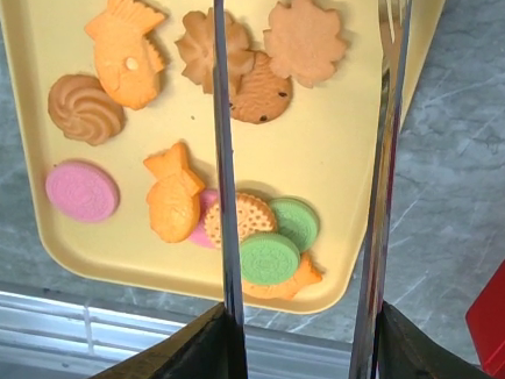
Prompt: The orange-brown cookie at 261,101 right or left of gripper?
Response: left

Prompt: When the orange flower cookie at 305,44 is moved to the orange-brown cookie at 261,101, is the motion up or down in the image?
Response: down

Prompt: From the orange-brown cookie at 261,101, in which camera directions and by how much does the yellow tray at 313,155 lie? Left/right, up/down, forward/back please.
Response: right: 3.0 cm; down: 2.5 cm; forward: 2.8 cm

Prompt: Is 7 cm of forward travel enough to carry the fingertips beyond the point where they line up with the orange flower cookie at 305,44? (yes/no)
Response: no

